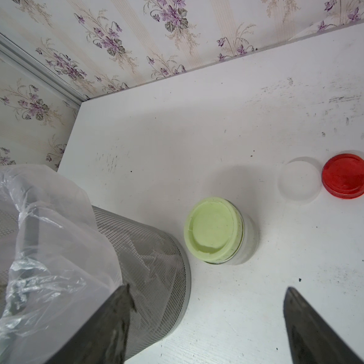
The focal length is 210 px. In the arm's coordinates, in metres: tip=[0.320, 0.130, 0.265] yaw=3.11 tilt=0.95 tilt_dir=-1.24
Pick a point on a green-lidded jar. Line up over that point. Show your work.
Green-lidded jar: pixel (213, 229)
Spot straight below the gripper: (283, 282)
Gap right in the picture: about -0.066 m
Gap up in the picture: about 0.062 m
Picture right, in the arm's axes = (cos(yaw), sin(yaw)) = (cos(3.11), sin(3.11)) = (-1.000, 0.032)
Picture up, in the arm's axes = (-sin(yaw), cos(yaw)) = (-0.032, -1.000)
Move = gap right * picture right + gap up * picture up = -0.066 * (-1.000, 0.032) + 0.062 * (-0.032, -1.000) = (0.064, -0.064) m
Target = tip + move = (0.320, 0.130) + (0.064, -0.064) = (0.384, 0.066) m
Distance to move = sqrt(0.064^2 + (-0.064)^2) = 0.091 m
Lined up before the move (within 0.02 m)? 0.091 >= 0.02, so no
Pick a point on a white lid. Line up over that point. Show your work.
White lid: pixel (298, 180)
Spot straight below the gripper: (283, 282)
Gap right in the picture: about 0.045 m
Gap up in the picture: about 0.145 m
Picture right, in the arm's axes = (cos(yaw), sin(yaw)) = (cos(3.11), sin(3.11)) = (-1.000, 0.032)
Picture up, in the arm's axes = (-sin(yaw), cos(yaw)) = (-0.032, -1.000)
Move = gap right * picture right + gap up * picture up = 0.045 * (-1.000, 0.032) + 0.145 * (-0.032, -1.000) = (-0.050, -0.144) m
Target = tip + move = (0.320, 0.130) + (-0.050, -0.144) = (0.270, -0.014) m
Distance to move = sqrt((-0.050)^2 + (-0.144)^2) = 0.152 m
Lined up before the move (within 0.02 m)? 0.152 >= 0.02, so no
